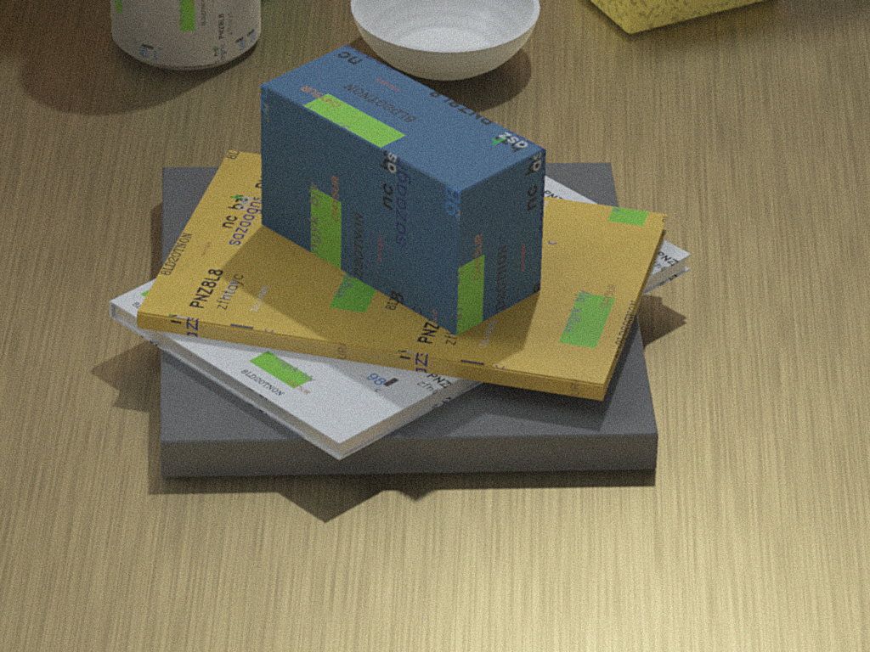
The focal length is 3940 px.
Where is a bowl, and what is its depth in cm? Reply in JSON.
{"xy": [445, 33], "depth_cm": 226.9}
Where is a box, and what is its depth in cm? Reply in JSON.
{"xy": [403, 188], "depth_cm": 192.6}
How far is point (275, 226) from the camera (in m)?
2.014
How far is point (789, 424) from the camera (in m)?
1.955
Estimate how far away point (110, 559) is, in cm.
185.2
